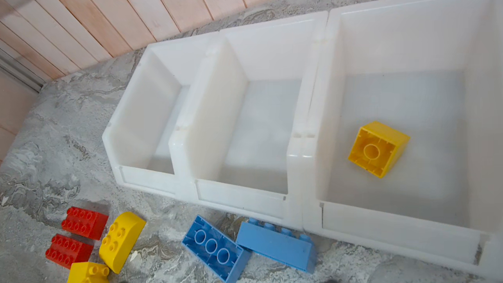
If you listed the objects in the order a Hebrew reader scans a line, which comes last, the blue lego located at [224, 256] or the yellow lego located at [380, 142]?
the blue lego
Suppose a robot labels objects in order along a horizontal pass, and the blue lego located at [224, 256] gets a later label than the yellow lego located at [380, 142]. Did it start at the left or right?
right
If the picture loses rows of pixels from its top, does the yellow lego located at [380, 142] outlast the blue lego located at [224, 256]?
no
